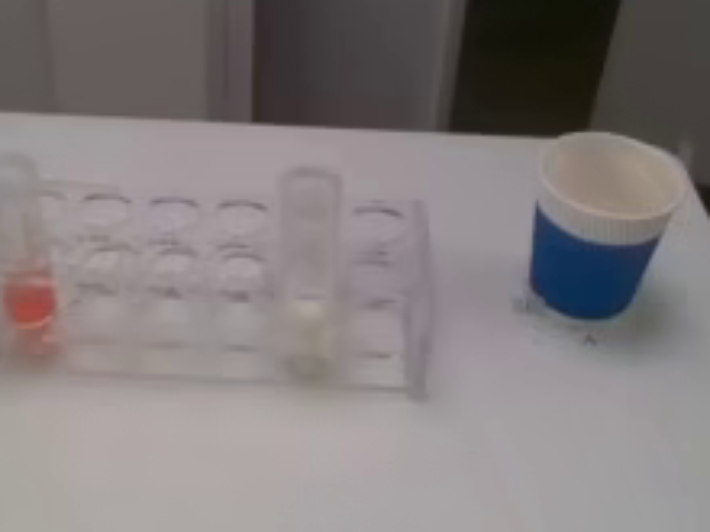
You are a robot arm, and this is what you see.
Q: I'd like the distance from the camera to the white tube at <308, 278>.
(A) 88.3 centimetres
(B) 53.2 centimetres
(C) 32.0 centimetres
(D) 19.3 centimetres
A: B
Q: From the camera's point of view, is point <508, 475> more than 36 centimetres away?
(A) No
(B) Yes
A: B
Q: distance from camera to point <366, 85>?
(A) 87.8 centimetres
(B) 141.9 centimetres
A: B
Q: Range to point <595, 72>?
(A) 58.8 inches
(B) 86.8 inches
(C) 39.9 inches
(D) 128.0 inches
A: B
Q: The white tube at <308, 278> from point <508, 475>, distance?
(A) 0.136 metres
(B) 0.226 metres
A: A
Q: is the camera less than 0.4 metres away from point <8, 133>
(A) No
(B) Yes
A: A
